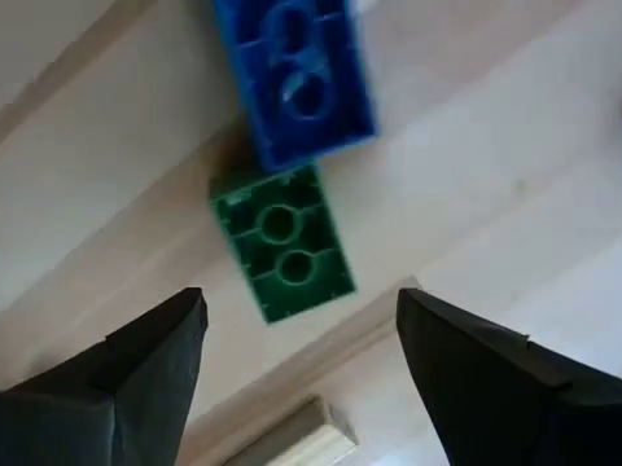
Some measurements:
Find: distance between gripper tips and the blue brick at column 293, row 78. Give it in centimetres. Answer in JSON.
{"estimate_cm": 5.8}

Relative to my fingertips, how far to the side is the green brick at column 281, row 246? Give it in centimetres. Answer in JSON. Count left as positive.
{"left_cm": 0.6}

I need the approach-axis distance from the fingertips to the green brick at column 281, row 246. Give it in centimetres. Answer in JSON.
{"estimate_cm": 2.0}

